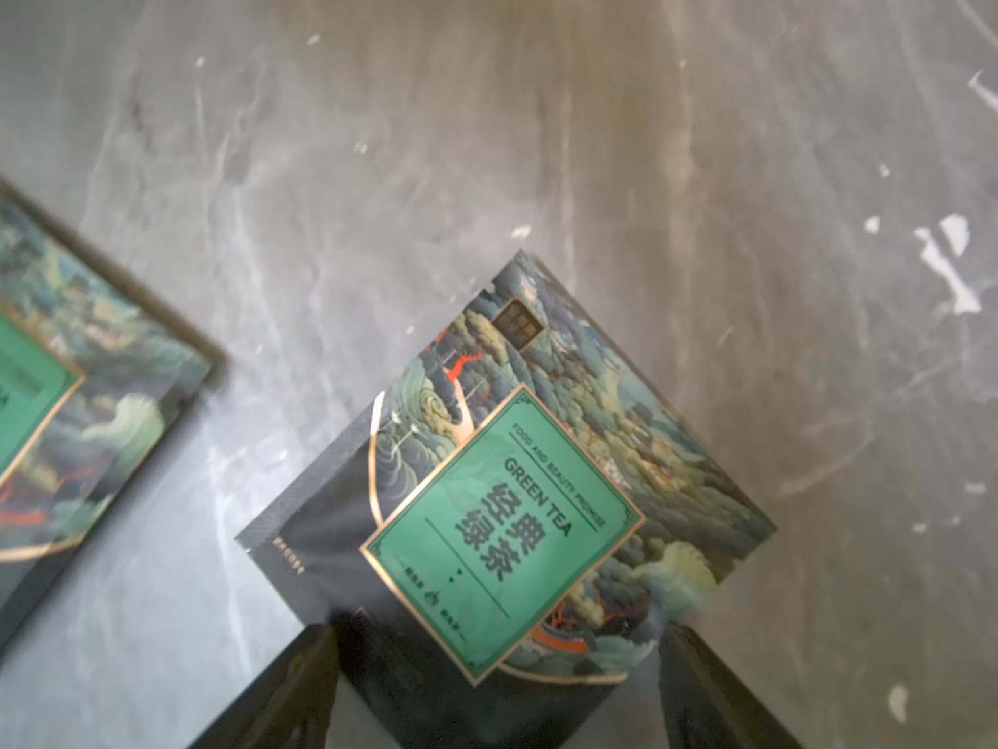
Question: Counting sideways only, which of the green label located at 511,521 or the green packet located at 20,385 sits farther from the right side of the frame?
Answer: The green packet.

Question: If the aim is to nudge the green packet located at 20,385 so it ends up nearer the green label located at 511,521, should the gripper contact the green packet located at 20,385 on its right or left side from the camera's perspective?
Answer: Left.

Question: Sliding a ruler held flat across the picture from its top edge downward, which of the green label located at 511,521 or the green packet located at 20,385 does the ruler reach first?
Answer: The green packet.

